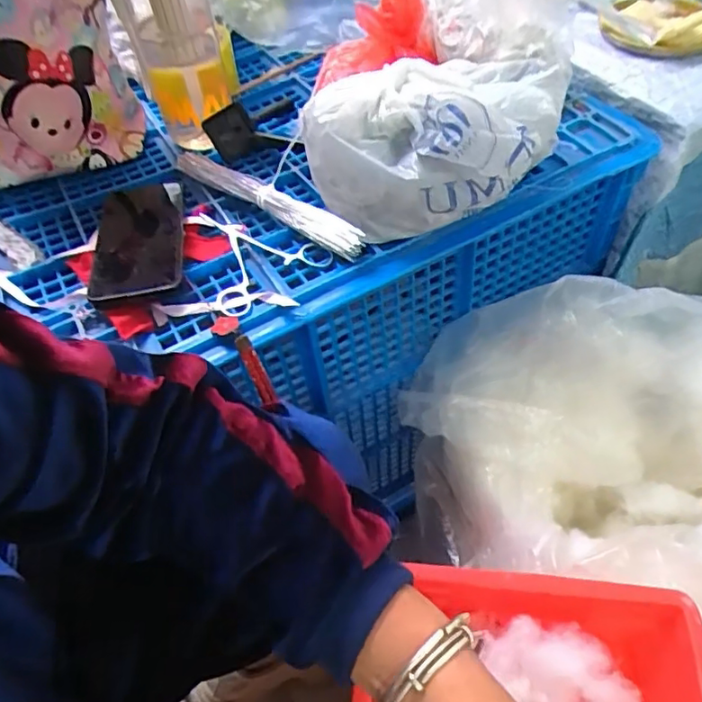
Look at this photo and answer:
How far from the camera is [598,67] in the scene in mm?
688

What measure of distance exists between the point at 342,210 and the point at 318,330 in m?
0.108

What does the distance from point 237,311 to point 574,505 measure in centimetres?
42.2

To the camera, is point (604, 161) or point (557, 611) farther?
point (604, 161)

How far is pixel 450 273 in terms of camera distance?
567 mm

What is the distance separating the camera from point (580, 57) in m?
0.705

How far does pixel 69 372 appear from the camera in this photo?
10.64 inches

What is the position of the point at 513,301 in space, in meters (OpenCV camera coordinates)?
(0.153, -0.046, 0.543)

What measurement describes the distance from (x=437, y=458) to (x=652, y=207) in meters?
0.363

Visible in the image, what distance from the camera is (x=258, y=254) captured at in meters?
0.523

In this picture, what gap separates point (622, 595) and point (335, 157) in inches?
16.16

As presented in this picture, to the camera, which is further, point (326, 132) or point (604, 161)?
point (604, 161)

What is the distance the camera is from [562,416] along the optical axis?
0.543 meters

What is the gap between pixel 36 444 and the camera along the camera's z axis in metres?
0.267

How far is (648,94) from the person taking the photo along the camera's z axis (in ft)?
2.102

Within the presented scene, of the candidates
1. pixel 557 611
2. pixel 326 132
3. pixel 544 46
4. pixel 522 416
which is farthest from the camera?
pixel 544 46

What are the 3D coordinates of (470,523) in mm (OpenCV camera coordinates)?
(117, 170, 567)

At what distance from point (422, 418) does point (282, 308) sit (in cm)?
20.0

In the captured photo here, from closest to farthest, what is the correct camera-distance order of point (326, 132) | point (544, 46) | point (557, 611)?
point (557, 611), point (326, 132), point (544, 46)

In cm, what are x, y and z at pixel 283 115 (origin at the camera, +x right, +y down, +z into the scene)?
(-7.9, -27.7, 68.1)

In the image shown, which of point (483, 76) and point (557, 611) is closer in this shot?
point (557, 611)

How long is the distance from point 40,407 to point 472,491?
1.334 ft

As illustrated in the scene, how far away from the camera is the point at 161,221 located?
2.389ft
